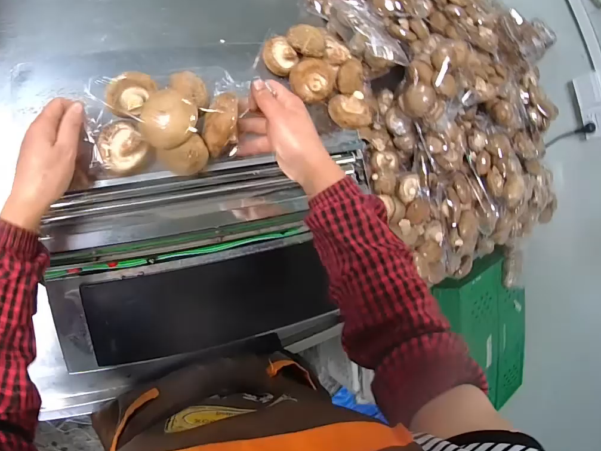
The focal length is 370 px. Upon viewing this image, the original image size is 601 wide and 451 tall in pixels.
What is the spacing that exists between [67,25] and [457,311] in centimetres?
122.1

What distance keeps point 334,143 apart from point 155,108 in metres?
0.282

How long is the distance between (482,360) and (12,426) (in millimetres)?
1241

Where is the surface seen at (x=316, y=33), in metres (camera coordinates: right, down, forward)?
(0.034, -0.256, 0.452)

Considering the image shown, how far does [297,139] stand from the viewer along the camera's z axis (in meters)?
0.383

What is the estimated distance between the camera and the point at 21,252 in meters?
0.262

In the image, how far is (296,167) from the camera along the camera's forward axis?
0.405 m

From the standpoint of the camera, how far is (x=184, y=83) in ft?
1.168

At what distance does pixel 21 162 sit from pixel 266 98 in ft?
0.898

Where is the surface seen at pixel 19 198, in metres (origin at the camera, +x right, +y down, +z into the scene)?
(-0.259, -0.019, 0.267)

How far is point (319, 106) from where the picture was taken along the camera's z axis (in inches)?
21.32

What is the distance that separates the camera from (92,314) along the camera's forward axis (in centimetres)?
41.7

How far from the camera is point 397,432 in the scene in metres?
0.242

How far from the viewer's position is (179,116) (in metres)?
0.339

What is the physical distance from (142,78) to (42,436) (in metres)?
1.510

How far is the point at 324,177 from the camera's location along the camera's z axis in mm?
394

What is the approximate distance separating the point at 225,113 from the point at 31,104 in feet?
0.821

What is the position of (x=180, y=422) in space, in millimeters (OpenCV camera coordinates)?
(-101, 191, 301)
